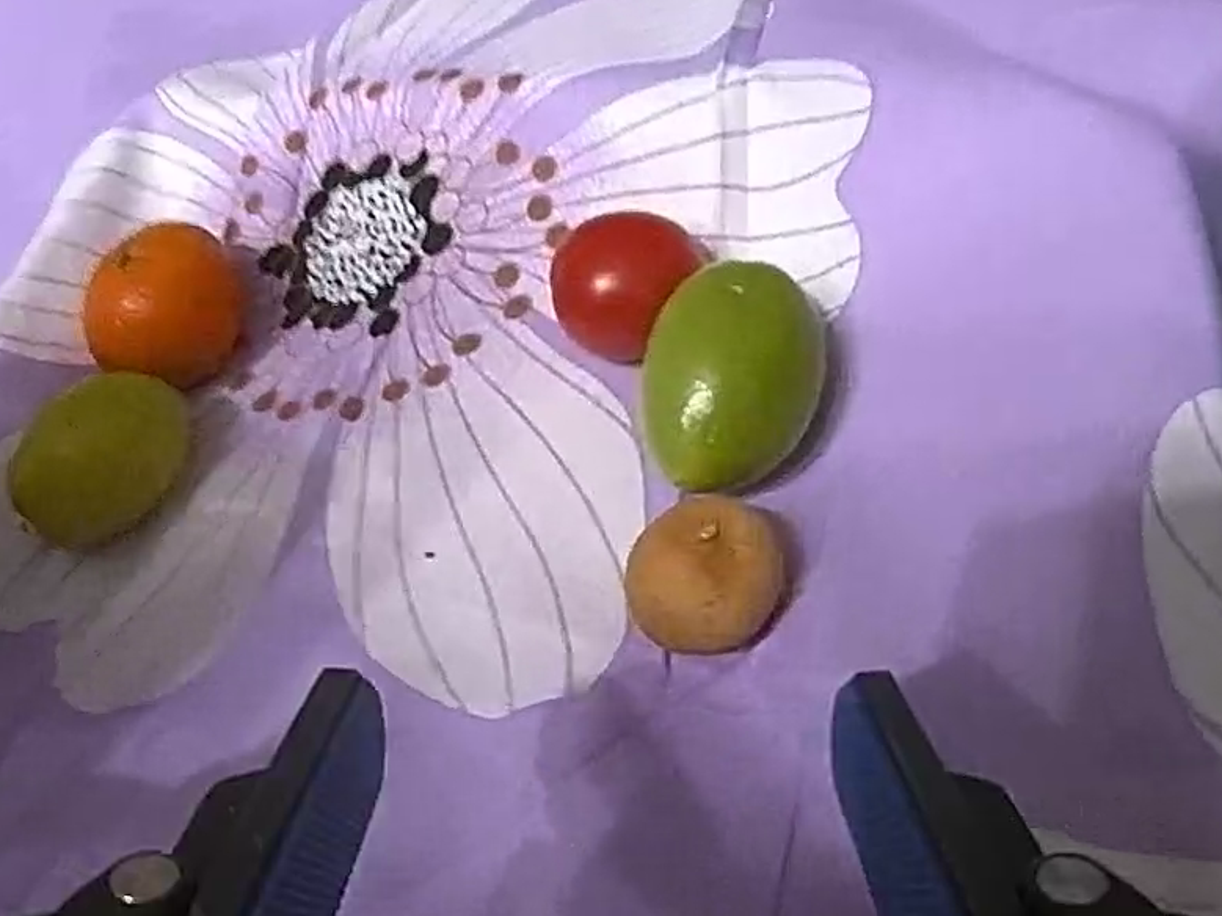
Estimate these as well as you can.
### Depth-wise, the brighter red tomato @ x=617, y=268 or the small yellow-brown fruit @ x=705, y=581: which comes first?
The small yellow-brown fruit

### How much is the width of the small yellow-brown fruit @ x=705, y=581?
26 millimeters

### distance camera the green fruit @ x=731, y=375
162 millimeters

